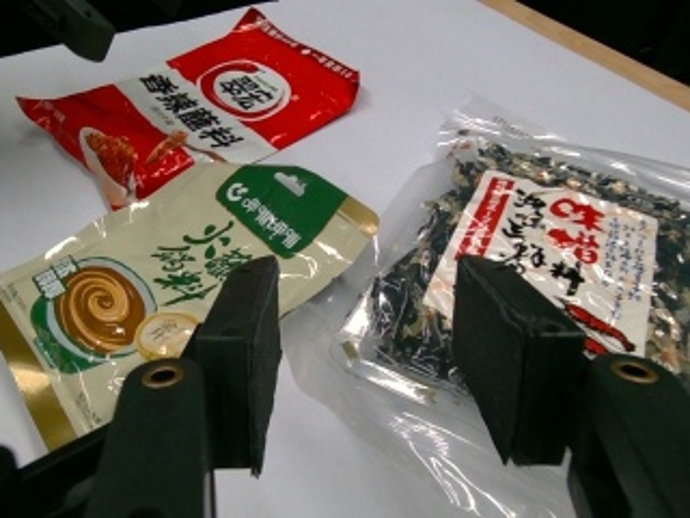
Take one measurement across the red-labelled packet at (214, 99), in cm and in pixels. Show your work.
Physical span ≈ 21.2 cm
Opposite edges: (70, 155), (328, 56)
Span in the image = √((328 - 70)² + (155 - 56)²) = 276 px
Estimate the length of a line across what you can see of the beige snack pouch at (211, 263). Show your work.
Physical span ≈ 18.0 cm
Opposite edges: (8, 365), (346, 196)
Span in the image = √((346 - 8)² + (365 - 196)²) = 378 px
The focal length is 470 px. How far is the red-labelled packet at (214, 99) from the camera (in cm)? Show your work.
Depth = focal length · physical span / span in the image = 470 · 21.2 / 276 = 36.1 cm
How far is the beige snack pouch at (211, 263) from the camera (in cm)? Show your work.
Depth = focal length · physical span / span in the image = 470 · 18.0 / 378 = 22.4 cm
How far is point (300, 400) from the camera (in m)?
0.212
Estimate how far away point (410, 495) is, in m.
0.186
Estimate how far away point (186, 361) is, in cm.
7.2
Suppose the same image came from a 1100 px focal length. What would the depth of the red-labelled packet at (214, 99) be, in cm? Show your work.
Depth = focal length · physical span / span in the image = 1100 · 21.2 / 276 = 84.5 cm
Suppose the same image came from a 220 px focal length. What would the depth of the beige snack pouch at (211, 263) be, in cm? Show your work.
Depth = focal length · physical span / span in the image = 220 · 18.0 / 378 = 10.5 cm
